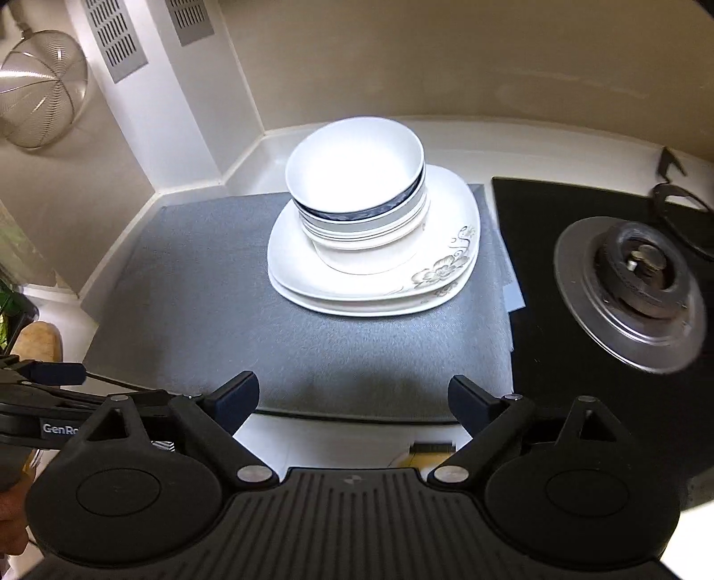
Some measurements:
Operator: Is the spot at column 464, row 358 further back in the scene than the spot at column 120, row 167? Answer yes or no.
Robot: No
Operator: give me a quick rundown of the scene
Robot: It's a kitchen counter seen from above, with a stack of white bowls and plates sitting on a grey mat. A black hob is on the right and a wire mesh strainer hangs on the wall at upper left. A black gripper is in the foreground, with part of another one at the left edge.
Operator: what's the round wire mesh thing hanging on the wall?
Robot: A strainer
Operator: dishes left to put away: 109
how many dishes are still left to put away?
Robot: 109 dishes
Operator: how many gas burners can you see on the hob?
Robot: There's one gas burner in view.
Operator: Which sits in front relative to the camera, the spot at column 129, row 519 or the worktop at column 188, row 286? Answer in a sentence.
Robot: For the spot at column 129, row 519 versus the worktop at column 188, row 286, closer to the camera is the spot at column 129, row 519.
